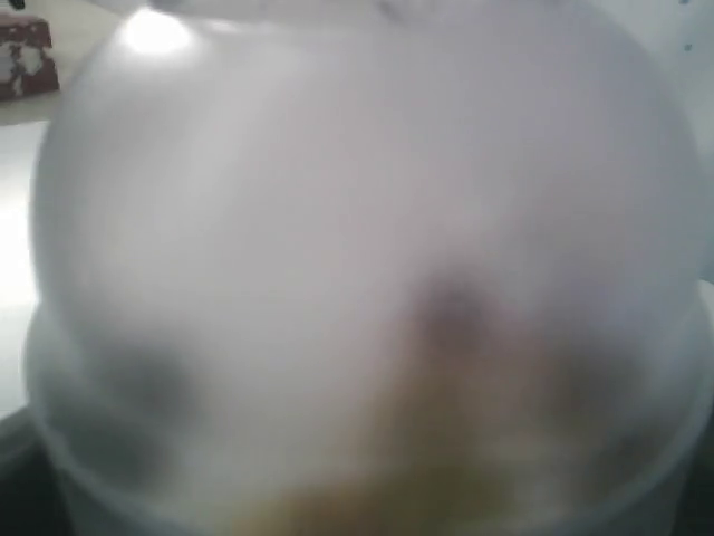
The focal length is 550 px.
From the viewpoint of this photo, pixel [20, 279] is 50.0 cm away.
